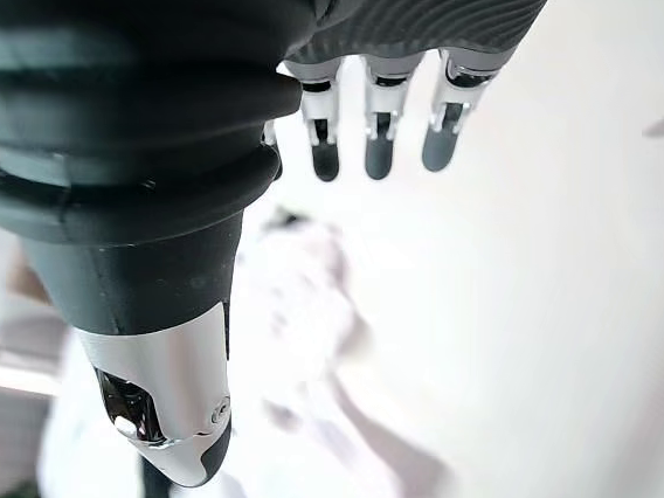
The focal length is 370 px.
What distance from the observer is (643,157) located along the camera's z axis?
24.6cm

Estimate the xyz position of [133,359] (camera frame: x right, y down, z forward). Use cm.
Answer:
(-3.6, 2.0, 6.6)

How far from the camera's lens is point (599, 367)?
0.23 m

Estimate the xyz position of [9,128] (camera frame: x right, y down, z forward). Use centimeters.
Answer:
(-3.7, -1.4, 4.2)

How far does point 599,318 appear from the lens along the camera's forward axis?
0.23m

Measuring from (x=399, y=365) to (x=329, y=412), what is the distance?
2.69 inches

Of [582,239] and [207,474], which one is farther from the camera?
[582,239]

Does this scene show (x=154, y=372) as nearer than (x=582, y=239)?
Yes

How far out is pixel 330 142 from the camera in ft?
0.54

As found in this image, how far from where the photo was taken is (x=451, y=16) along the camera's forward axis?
0.09 metres

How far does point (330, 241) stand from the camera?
41.4 centimetres

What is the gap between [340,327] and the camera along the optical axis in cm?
33.2

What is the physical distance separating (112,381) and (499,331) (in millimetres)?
252

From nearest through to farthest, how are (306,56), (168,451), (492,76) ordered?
(168,451), (306,56), (492,76)

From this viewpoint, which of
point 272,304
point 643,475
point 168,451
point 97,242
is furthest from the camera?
point 272,304

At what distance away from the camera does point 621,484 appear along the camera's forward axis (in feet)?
0.74

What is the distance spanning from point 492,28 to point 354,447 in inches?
10.42

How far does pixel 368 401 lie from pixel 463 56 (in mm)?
262

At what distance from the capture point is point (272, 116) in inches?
2.46

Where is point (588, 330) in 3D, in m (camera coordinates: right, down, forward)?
(0.163, 0.052, 0.234)

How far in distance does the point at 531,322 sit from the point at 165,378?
0.25 m

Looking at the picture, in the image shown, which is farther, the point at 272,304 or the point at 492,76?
the point at 272,304

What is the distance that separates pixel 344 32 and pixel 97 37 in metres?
0.07
